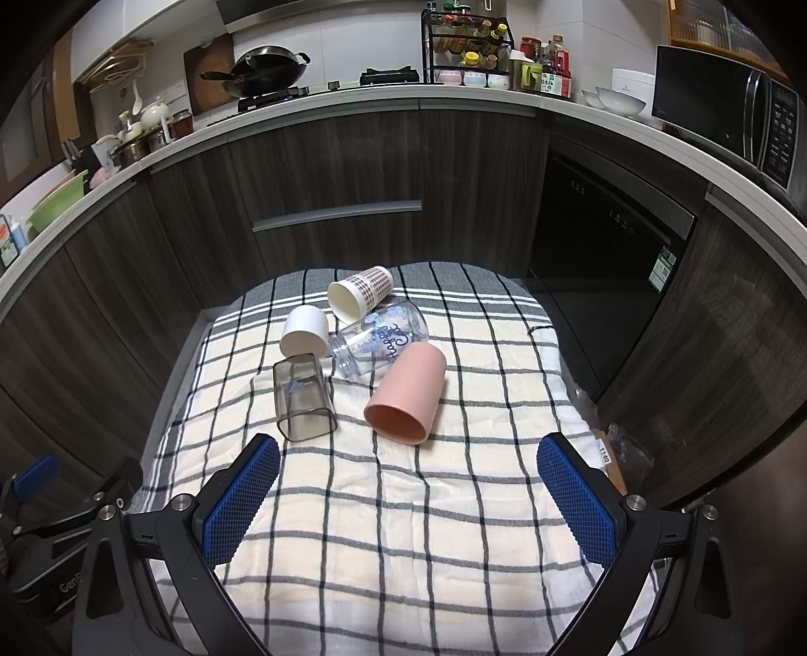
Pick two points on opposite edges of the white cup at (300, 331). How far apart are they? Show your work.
Actual span ≈ 6.4 cm
Edges: (282, 331), (329, 331)
Apparent span = 329 - 282 = 47 px
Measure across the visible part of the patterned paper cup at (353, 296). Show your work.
Actual span ≈ 10.9 cm
Edges: (331, 308), (392, 278)
Apparent span = √((392 - 331)² + (308 - 278)²) = 68 px
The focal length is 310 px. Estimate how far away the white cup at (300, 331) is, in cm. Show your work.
Depth = focal length × actual span / apparent span = 310 × 6.4 / 47 = 42.2 cm
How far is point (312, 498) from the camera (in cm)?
30.0
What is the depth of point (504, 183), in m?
0.885
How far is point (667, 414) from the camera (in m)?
0.437
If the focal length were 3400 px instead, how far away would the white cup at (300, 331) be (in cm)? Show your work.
Depth = focal length × actual span / apparent span = 3400 × 6.4 / 47 = 463.0 cm
